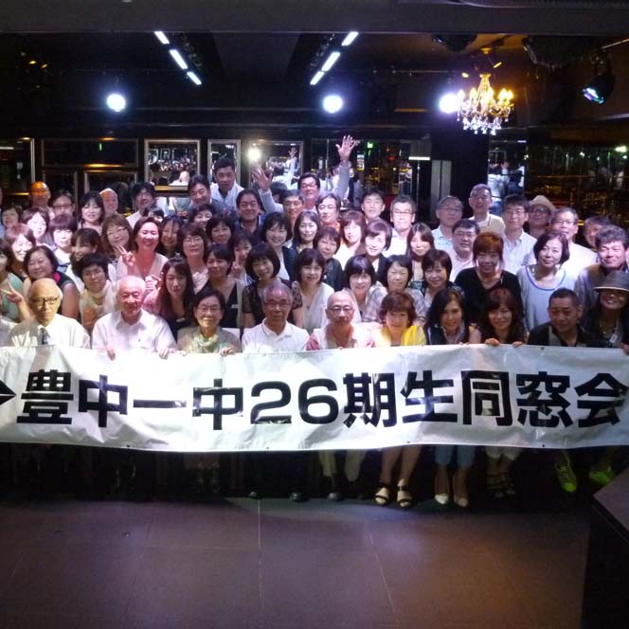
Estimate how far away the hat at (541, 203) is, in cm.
590.7
